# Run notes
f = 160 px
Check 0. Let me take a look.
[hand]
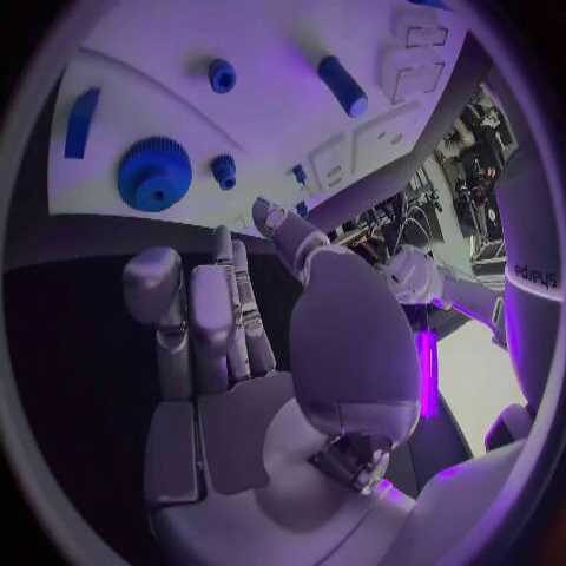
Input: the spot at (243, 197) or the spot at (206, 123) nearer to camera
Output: spot at (206, 123)
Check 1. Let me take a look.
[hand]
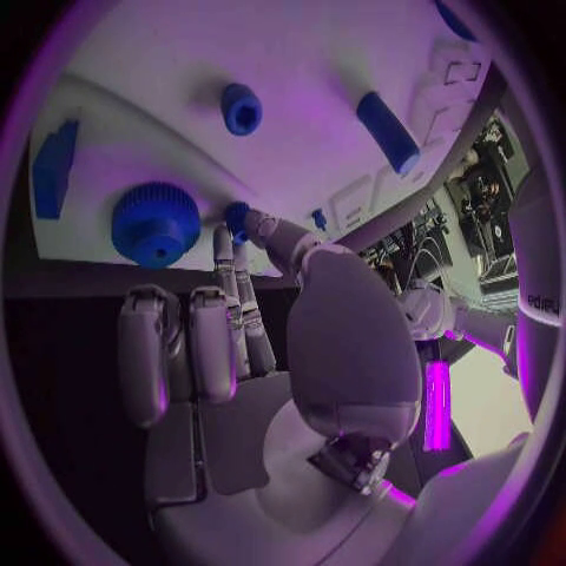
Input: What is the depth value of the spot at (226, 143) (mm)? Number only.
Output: 60
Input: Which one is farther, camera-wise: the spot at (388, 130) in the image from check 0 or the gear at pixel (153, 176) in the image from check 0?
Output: spot at (388, 130) in the image from check 0
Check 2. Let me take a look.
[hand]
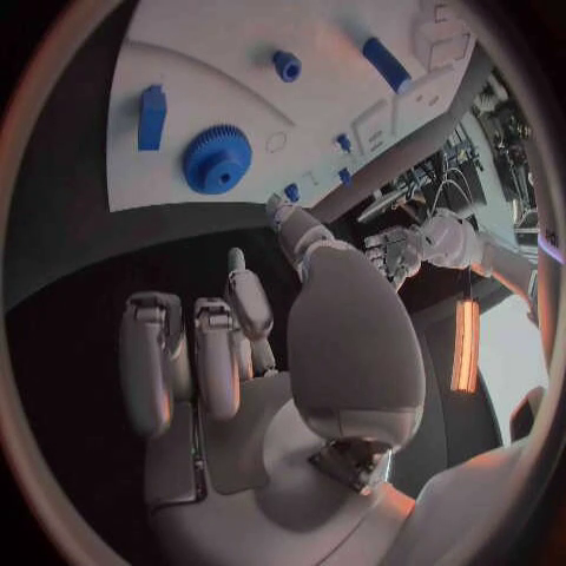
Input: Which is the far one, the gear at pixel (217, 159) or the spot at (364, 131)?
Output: spot at (364, 131)
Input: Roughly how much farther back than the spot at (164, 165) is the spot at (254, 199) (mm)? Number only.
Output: 128
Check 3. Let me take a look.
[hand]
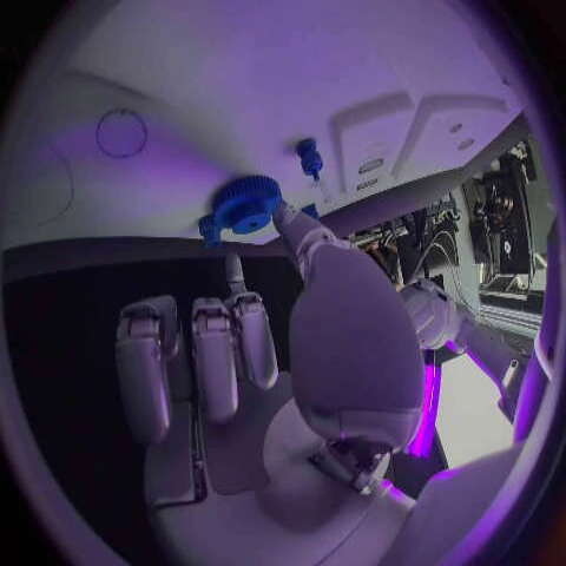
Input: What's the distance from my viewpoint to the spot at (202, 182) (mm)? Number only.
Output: 90
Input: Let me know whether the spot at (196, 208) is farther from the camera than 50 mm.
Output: Yep.
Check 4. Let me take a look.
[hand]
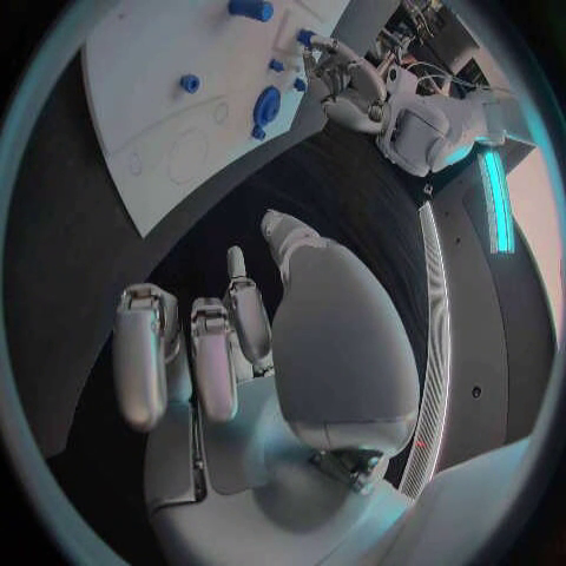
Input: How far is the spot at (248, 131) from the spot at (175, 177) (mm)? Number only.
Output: 146
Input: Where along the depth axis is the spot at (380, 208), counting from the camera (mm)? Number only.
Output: 1326
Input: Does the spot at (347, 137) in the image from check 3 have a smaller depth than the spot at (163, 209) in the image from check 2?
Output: Yep.
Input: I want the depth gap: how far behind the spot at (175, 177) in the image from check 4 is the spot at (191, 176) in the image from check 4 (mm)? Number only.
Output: 26
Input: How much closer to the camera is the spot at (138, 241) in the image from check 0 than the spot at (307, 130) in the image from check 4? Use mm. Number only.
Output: 313
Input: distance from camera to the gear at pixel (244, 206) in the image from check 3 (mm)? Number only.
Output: 114
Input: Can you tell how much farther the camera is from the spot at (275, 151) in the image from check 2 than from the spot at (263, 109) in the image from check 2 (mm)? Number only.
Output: 54
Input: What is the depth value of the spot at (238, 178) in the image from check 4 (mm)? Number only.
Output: 324
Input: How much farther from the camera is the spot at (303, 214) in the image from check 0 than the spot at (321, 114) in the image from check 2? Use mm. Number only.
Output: 163
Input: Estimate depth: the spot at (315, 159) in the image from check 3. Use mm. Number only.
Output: 86
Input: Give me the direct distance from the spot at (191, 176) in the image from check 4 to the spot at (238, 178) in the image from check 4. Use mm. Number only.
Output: 159
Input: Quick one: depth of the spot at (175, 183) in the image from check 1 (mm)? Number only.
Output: 74
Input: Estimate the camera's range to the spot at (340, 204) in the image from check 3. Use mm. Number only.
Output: 211
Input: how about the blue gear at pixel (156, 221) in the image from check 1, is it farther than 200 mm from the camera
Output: Nope.
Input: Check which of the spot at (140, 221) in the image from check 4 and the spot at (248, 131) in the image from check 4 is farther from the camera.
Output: spot at (248, 131) in the image from check 4
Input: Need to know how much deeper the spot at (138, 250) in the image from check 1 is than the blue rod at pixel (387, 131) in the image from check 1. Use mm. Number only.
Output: 20
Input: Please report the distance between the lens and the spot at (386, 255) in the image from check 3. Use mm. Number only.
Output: 1876
